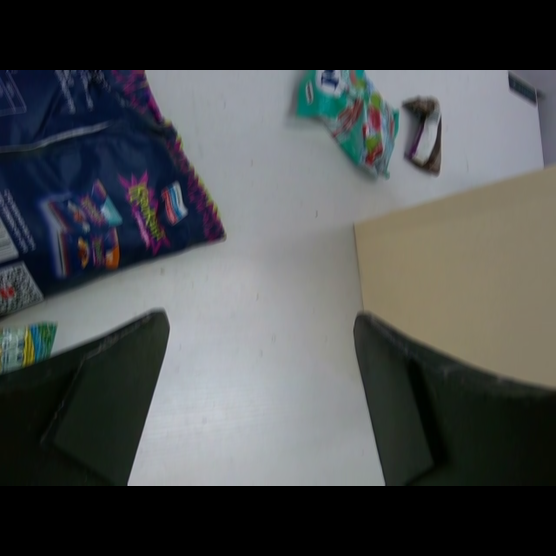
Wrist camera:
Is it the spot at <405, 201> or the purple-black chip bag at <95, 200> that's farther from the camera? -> the spot at <405, 201>
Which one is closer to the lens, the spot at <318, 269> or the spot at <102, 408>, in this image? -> the spot at <102, 408>
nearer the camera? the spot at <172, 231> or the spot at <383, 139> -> the spot at <172, 231>
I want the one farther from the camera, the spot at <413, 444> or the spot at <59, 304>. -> the spot at <59, 304>
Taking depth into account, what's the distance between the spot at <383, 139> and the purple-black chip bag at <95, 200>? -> 0.332 m
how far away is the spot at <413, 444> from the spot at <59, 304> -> 0.260 m
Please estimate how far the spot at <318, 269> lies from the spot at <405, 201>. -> 0.183 m
